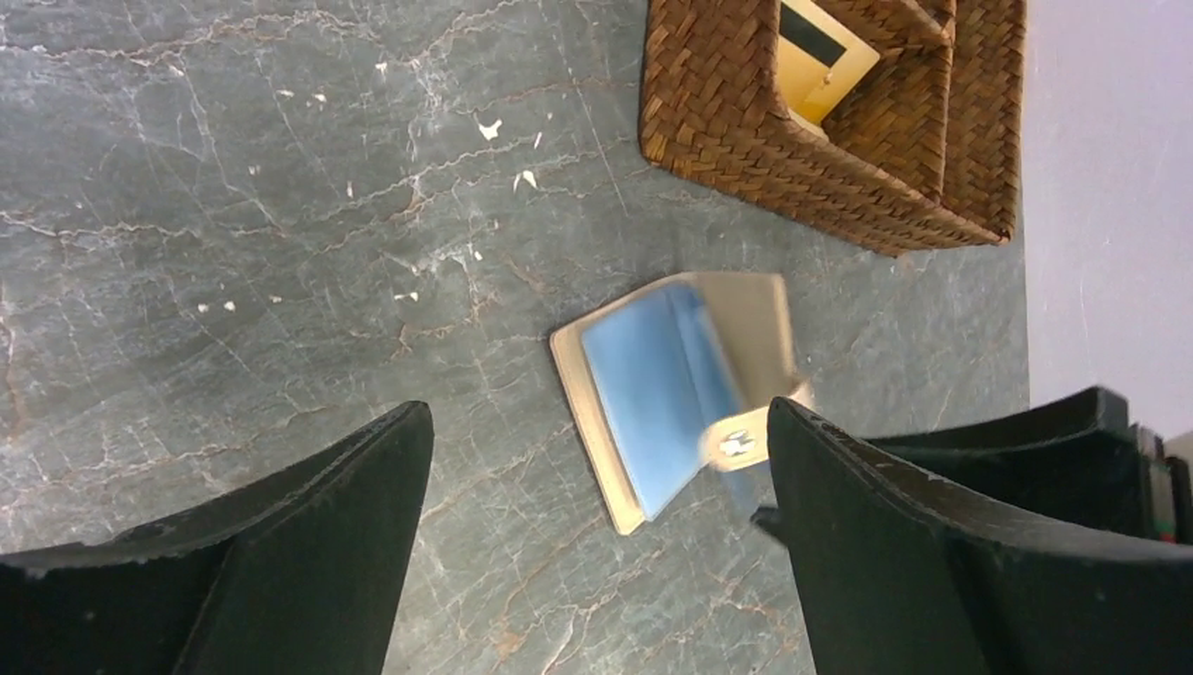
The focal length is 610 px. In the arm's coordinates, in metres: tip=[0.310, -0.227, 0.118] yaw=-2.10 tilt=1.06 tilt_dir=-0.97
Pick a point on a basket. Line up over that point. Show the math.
Basket: at (856, 189)
Where the gripper would land: (433, 395)
Offset right in the image ≈ 0.197 m
Offset up in the image ≈ 0.098 m
Image right, in the arm's axes = (cos(yaw), sin(yaw)) = (cos(-2.10), sin(-2.10)) = (-0.505, -0.863)
Image up, in the arm's axes = (-sin(yaw), cos(yaw)) = (0.863, -0.505)
Move = offset right × image right + offset up × image up = 0.197 × (-0.505, -0.863) + 0.098 × (0.863, -0.505) = (-0.015, -0.220) m
Target = tip + move = (0.310, -0.227) + (-0.015, -0.220) = (0.295, -0.447) m
Distance to move = √((-0.015)² + (-0.220)²) = 0.221 m
Already lined up (within 0.02 m)? 0.221 ≥ 0.02, so no
